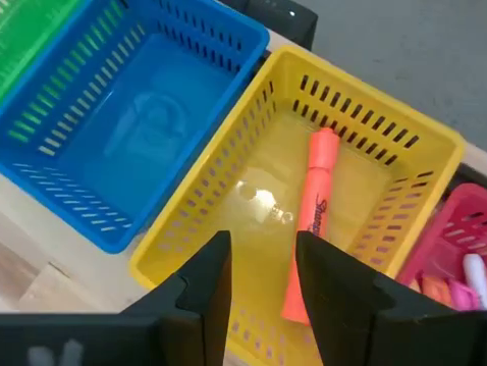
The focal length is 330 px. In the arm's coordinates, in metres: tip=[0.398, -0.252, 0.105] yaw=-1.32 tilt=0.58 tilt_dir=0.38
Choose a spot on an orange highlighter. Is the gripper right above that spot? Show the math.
Orange highlighter: pixel (325, 141)
Where the gripper would land: (263, 249)
Error right in the picture ≈ 0.041 m
Error up in the picture ≈ 0.068 m
Picture right, in the arm's axes = (cos(yaw), sin(yaw)) = (cos(-1.32), sin(-1.32)) = (0.248, -0.969)
Picture up, in the arm's axes = (-sin(yaw), cos(yaw)) = (0.969, 0.248)
Move = error right * picture right + error up * picture up = 0.041 * (0.248, -0.969) + 0.068 * (0.969, 0.248) = (0.076, -0.023) m
New position = tip + move = (0.398, -0.252) + (0.076, -0.023) = (0.474, -0.275) m
Length of the move = sqrt(0.076^2 + (-0.023)^2) = 0.079 m
Lined up (within 0.02 m)? 0.079 >= 0.02, so no
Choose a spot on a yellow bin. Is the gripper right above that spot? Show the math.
Yellow bin: pixel (236, 195)
Where the gripper would land: (263, 249)
Error right in the picture ≈ -0.017 m
Error up in the picture ≈ 0.036 m
Picture right, in the arm's axes = (cos(yaw), sin(yaw)) = (cos(-1.32), sin(-1.32)) = (0.248, -0.969)
Picture up, in the arm's axes = (-sin(yaw), cos(yaw)) = (0.969, 0.248)
Move = error right * picture right + error up * picture up = -0.017 * (0.248, -0.969) + 0.036 * (0.969, 0.248) = (0.031, 0.025) m
New position = tip + move = (0.398, -0.252) + (0.031, 0.025) = (0.429, -0.227) m
Length of the move = sqrt(0.031^2 + 0.025^2) = 0.040 m
Lined up (within 0.02 m)? 0.040 >= 0.02, so no
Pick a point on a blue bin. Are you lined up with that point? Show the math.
Blue bin: pixel (99, 131)
Where the gripper would land: (263, 249)
Error right in the picture ≈ -0.119 m
Error up in the picture ≈ 0.086 m
Picture right, in the arm's axes = (cos(yaw), sin(yaw)) = (cos(-1.32), sin(-1.32)) = (0.248, -0.969)
Picture up, in the arm's axes = (-sin(yaw), cos(yaw)) = (0.969, 0.248)
Move = error right * picture right + error up * picture up = -0.119 * (0.248, -0.969) + 0.086 * (0.969, 0.248) = (0.054, 0.137) m
New position = tip + move = (0.398, -0.252) + (0.054, 0.137) = (0.452, -0.115) m
Length of the move = sqrt(0.054^2 + 0.137^2) = 0.147 m
Lined up (within 0.02 m)? 0.147 >= 0.02, so no
